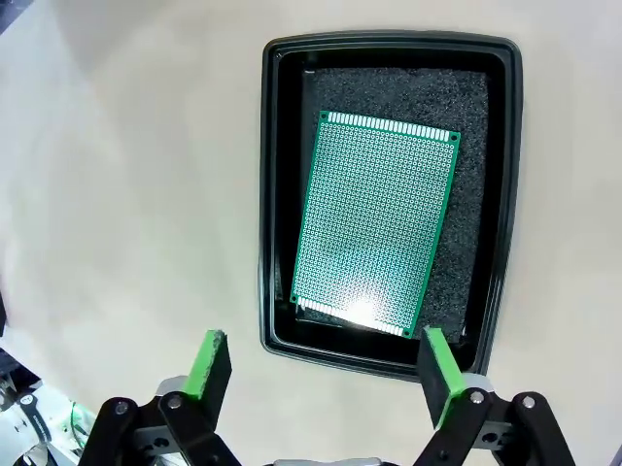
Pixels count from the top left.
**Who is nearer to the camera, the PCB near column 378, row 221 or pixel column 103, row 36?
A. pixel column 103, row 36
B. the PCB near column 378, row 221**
B.

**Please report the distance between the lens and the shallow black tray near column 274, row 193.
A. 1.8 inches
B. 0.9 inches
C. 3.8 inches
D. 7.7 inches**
D.

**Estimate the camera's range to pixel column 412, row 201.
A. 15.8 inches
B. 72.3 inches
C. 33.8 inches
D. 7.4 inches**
D.

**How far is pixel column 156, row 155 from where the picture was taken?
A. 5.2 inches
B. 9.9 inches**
B.

